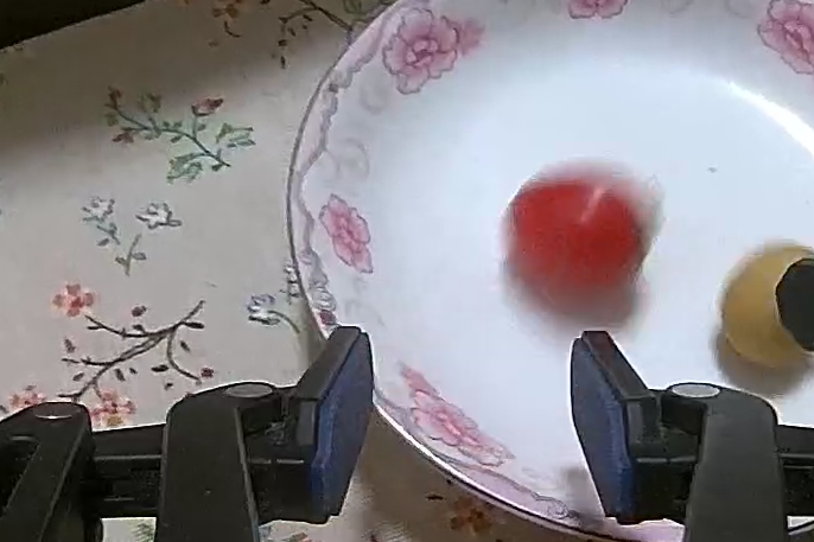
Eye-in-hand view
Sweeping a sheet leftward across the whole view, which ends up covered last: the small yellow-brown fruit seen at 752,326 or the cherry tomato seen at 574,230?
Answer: the cherry tomato
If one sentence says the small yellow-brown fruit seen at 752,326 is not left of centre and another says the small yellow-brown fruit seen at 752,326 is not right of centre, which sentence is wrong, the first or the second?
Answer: the second
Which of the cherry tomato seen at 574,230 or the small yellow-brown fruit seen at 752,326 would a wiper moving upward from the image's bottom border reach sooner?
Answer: the small yellow-brown fruit
